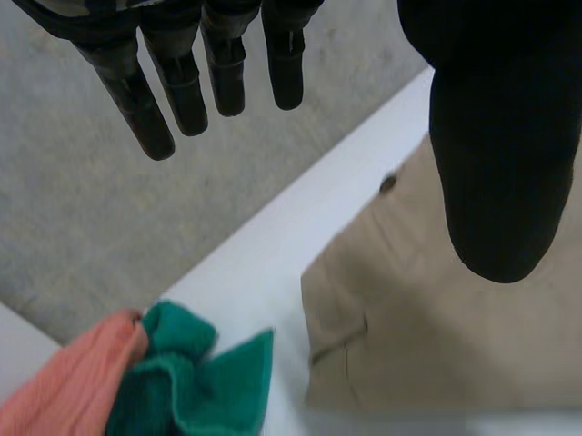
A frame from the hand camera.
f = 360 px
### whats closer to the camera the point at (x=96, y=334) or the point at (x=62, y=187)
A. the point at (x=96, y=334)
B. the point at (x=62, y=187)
A.

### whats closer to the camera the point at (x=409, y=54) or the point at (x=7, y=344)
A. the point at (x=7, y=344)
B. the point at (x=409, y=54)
A.

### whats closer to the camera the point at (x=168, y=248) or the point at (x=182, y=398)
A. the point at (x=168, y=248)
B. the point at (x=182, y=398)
B.

